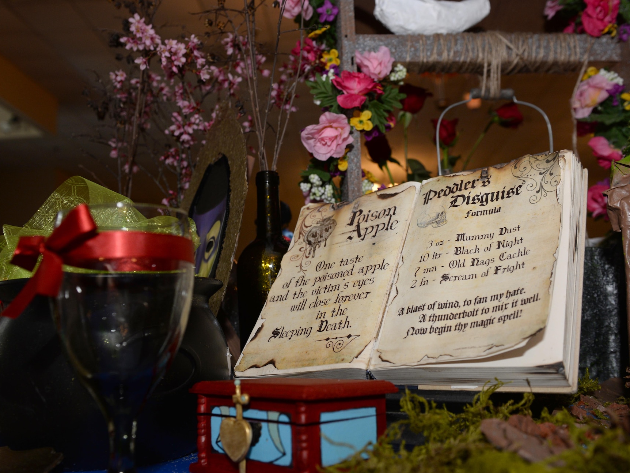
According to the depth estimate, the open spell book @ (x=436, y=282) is 67.4 cm from the camera.
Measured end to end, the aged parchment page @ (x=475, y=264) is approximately 25.2 cm.
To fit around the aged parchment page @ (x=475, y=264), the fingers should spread 16.2 cm.
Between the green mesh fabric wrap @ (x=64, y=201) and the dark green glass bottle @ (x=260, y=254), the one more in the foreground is the green mesh fabric wrap.
